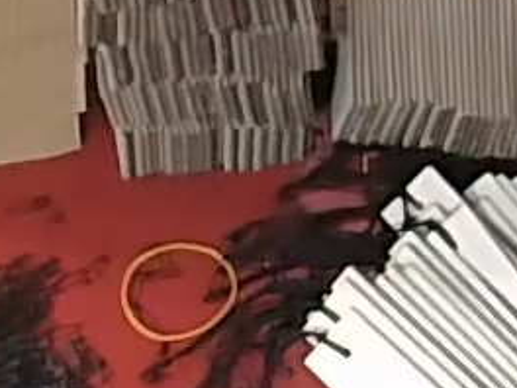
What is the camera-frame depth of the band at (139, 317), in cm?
50.0
